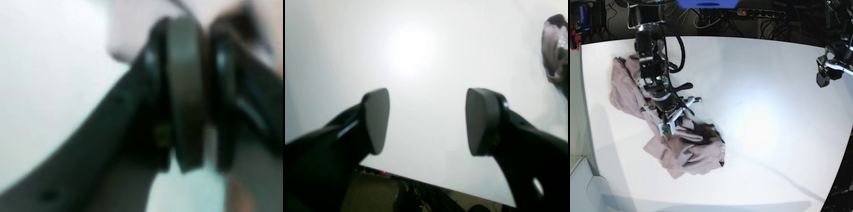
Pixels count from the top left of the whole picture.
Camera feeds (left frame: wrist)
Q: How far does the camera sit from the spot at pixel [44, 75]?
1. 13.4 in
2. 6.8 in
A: 2.
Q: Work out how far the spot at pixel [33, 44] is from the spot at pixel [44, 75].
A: 0.6 in
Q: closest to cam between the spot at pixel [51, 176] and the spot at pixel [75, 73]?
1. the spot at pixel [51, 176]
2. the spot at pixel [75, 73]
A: 1.
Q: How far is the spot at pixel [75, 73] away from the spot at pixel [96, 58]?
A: 0.4 in
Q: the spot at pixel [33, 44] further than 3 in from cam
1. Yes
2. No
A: 1.
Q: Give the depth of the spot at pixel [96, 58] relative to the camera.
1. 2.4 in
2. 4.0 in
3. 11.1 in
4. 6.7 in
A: 4.
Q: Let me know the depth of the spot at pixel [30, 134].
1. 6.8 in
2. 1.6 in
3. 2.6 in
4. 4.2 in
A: 1.
